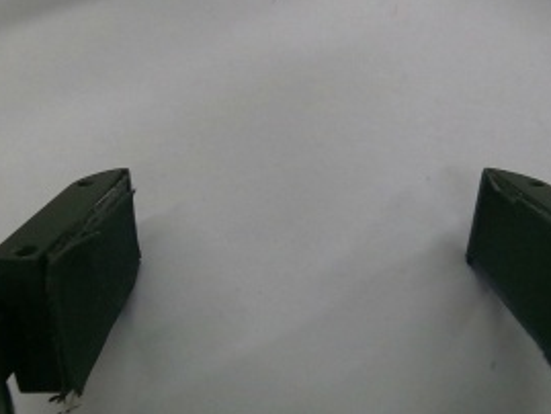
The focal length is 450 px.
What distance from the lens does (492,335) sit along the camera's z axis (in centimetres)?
10.0

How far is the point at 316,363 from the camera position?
0.319 ft

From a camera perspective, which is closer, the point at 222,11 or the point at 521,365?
the point at 521,365

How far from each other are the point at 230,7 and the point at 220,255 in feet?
0.273

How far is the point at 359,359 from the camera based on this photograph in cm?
9.8

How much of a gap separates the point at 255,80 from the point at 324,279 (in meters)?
0.062

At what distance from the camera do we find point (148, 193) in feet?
0.375

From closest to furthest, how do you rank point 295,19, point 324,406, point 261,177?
point 324,406 < point 261,177 < point 295,19

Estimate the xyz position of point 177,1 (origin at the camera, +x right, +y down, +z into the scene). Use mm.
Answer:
(-32, -67, 143)

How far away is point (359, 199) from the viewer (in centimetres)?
11.4

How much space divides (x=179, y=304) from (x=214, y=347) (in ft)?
0.042

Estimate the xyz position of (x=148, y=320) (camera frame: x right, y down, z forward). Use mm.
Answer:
(-29, 26, 101)

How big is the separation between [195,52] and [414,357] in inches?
4.08

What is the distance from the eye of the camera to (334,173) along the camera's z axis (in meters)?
0.117

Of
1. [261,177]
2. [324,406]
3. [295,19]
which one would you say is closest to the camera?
[324,406]

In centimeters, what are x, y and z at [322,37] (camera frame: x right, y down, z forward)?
(1.5, -5.2, 13.7)

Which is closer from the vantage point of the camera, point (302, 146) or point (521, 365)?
point (521, 365)

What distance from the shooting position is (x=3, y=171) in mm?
117

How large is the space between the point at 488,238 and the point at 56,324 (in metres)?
0.079

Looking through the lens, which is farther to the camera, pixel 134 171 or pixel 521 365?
pixel 134 171

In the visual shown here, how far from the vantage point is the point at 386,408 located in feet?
0.306

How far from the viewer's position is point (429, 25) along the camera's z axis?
139 mm
